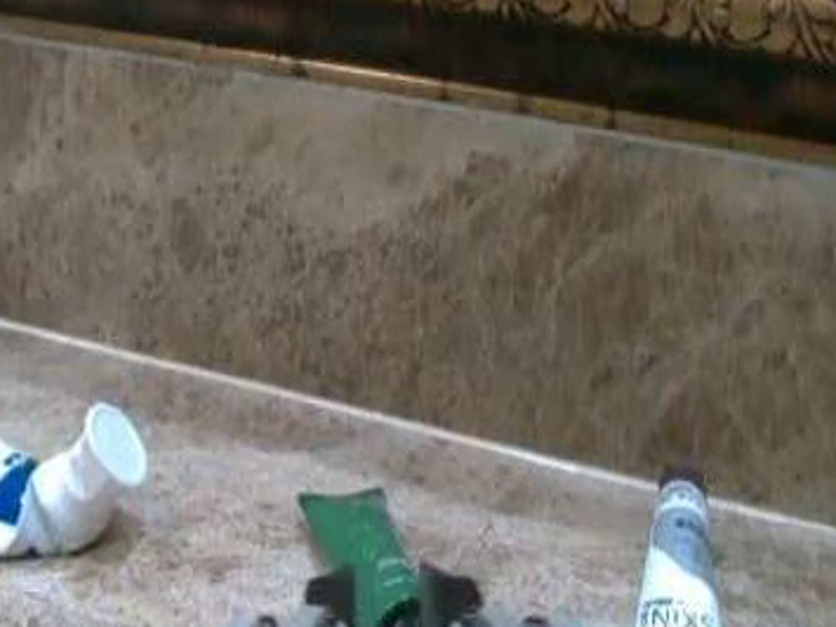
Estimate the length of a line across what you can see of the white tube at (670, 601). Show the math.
True span ≈ 2.8 cm
Edges: (637, 606), (716, 596)
Span in the image = √((716 - 637)² + (606 - 596)²) = 80 px
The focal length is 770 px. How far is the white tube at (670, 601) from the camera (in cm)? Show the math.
Distance from the camera = focal length · true span / span in the image = 770 · 2.8 / 80 = 26.9 cm
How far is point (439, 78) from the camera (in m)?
0.354
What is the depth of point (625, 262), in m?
0.350
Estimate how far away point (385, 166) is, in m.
0.368
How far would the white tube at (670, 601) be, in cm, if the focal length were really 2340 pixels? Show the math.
Distance from the camera = focal length · true span / span in the image = 2340 · 2.8 / 80 = 81.9 cm
